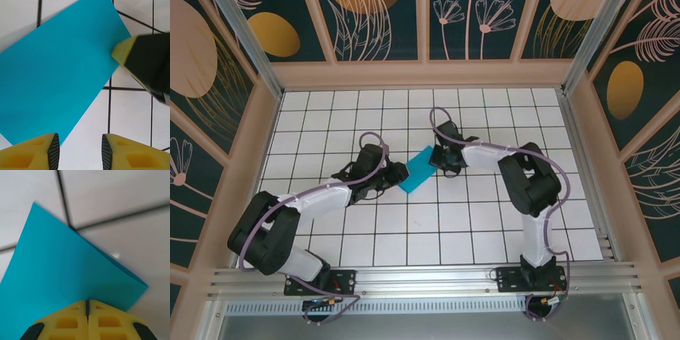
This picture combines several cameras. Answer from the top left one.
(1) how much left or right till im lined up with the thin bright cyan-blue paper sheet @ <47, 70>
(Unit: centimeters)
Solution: left 3.0 cm
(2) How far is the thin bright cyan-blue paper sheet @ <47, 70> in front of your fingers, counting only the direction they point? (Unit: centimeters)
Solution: 8.1 cm
